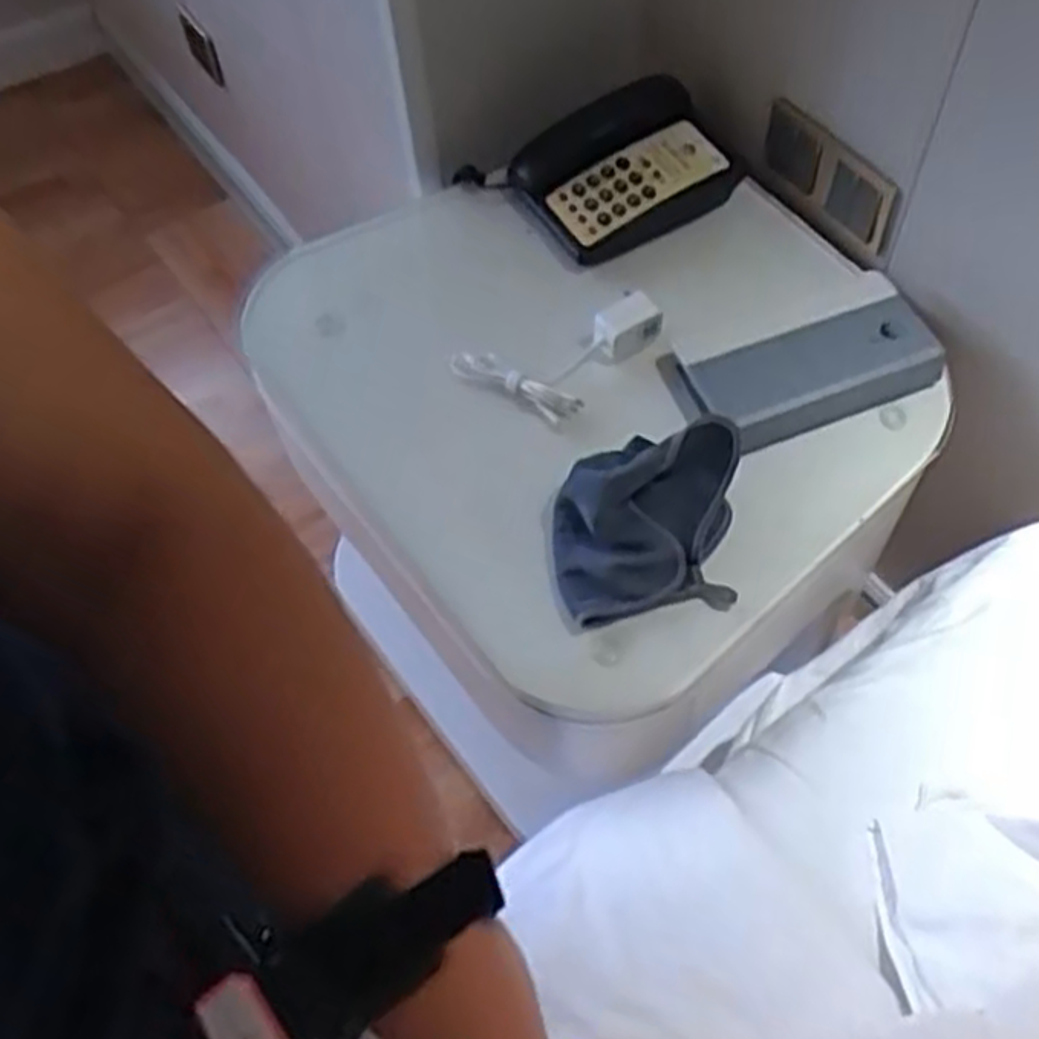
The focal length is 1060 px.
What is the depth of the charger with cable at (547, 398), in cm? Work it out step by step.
Edges: (462, 380), (660, 309)
True span across the view: about 19.1 cm
Apparent span = sqrt((660 - 462)^2 + (380 - 309)^2) = 210 px
Distance from the camera = focal length * true span / apparent span = 1060 * 19.1 / 210 = 96.4 cm
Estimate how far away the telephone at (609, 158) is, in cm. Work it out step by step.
Edges: (538, 218), (706, 128)
True span across the view: about 19.8 cm
Apparent span = sqrt((706 - 538)^2 + (218 - 128)^2) = 191 px
Distance from the camera = focal length * true span / apparent span = 1060 * 19.8 / 191 = 109.9 cm
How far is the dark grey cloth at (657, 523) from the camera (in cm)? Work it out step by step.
Edges: (731, 421), (575, 628)
True span across the view: about 21.2 cm
Apparent span = sqrt((731 - 575)^2 + (628 - 421)^2) = 259 px
Distance from the camera = focal length * true span / apparent span = 1060 * 21.2 / 259 = 86.8 cm
